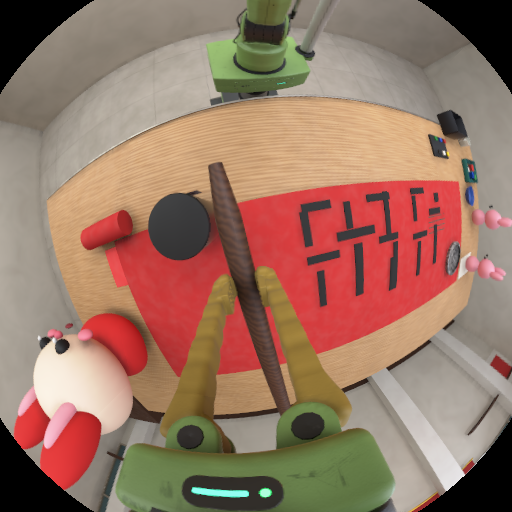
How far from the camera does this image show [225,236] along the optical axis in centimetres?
15.3

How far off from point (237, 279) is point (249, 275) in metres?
0.011

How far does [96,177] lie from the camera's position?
0.489m

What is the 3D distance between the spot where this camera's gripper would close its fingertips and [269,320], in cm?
53.8

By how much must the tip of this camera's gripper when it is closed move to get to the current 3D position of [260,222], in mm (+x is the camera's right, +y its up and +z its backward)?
(24, 133, -403)

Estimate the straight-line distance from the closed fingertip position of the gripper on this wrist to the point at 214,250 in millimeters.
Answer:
435

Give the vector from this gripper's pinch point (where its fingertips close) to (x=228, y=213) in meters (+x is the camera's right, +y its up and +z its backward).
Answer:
(-0.013, 0.061, 0.023)

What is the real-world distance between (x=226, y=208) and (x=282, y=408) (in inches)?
12.16

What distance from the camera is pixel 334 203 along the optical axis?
1.880ft

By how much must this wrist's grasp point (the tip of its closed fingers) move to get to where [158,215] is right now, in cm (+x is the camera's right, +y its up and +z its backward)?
(-19.4, 11.1, -16.8)

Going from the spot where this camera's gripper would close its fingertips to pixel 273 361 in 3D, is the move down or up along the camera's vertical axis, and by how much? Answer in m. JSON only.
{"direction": "down", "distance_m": 0.100}

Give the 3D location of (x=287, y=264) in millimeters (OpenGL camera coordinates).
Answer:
(107, -29, -612)

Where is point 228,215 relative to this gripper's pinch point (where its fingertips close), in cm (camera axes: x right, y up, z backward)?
(-1.3, 6.0, 2.3)

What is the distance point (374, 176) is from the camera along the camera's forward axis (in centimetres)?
56.2

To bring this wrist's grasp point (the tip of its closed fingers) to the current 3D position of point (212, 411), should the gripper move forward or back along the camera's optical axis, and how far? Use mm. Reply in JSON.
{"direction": "back", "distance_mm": 118}

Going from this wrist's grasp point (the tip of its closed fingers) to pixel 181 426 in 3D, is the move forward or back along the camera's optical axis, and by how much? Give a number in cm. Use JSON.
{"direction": "back", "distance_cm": 13.5}

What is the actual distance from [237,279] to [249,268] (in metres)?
0.015

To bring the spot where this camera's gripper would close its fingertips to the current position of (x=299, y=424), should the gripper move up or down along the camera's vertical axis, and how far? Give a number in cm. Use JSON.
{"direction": "down", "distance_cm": 2.0}

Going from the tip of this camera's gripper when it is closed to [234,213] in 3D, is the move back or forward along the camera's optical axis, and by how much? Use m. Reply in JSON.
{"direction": "back", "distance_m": 0.021}

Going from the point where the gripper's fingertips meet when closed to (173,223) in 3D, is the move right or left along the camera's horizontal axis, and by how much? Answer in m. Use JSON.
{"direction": "left", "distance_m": 0.160}
